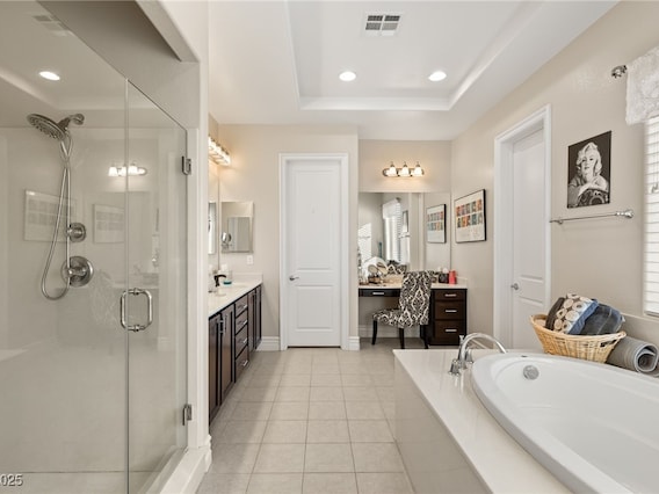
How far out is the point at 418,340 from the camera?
435 centimetres

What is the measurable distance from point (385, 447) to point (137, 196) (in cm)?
196

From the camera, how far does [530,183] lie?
298 centimetres

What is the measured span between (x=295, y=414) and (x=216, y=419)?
553mm

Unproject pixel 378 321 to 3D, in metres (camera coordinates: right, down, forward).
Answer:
(0.57, 0.87, 3.91)

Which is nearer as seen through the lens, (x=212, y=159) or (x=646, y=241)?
(x=646, y=241)

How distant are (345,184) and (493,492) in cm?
335

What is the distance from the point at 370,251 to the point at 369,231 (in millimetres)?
259

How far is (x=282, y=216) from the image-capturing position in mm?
3946

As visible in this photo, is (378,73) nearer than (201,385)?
No

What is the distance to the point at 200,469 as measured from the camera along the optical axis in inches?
69.2

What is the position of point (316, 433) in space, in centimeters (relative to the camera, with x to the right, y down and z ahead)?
(-9, 121, 220)

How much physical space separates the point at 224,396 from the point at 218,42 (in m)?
2.55

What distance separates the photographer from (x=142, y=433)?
5.07ft

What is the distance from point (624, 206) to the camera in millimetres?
1932

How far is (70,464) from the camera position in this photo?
1.32 m

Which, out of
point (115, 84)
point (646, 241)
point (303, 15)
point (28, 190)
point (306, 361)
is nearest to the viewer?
point (28, 190)

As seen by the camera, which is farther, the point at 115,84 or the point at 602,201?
the point at 602,201

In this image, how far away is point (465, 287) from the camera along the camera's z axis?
4.03 meters

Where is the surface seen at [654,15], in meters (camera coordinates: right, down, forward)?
(1.67, -1.19, 1.74)

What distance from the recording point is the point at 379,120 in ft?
12.4

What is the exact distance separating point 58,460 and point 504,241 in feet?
11.5

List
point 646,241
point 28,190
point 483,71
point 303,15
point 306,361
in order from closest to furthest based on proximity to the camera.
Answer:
point 28,190 < point 646,241 < point 303,15 < point 483,71 < point 306,361
